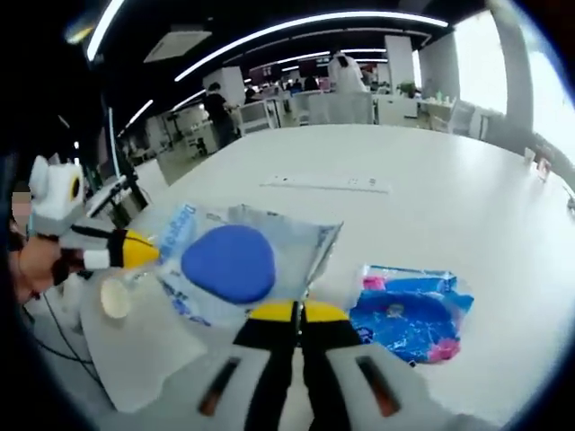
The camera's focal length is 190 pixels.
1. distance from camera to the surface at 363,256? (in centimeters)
23.3
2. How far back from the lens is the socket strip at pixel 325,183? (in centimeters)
39.4
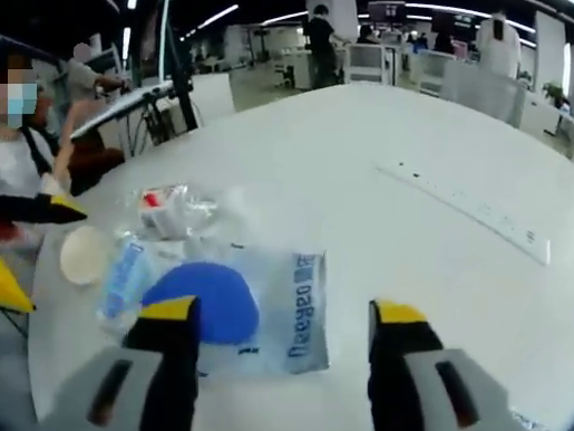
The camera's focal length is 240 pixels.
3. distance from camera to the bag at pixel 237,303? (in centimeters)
17.4
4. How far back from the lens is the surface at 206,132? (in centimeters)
52.6
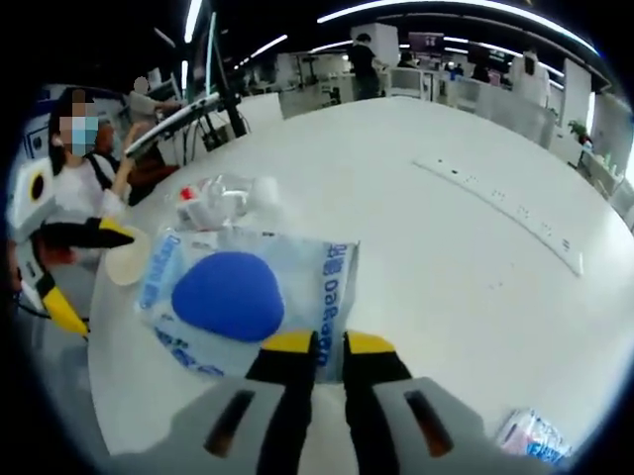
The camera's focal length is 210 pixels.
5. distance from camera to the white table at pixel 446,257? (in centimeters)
15.5
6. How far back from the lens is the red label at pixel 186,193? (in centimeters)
18.8
